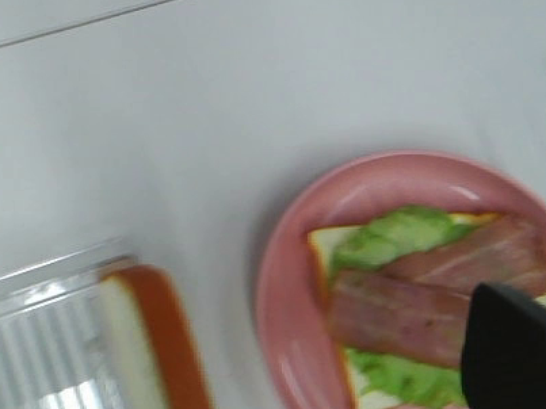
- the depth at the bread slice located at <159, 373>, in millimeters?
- That's 268 mm.
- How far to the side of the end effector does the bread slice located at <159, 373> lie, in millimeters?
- My estimate is 13 mm left.
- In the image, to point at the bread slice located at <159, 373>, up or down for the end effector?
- Camera frame says down.
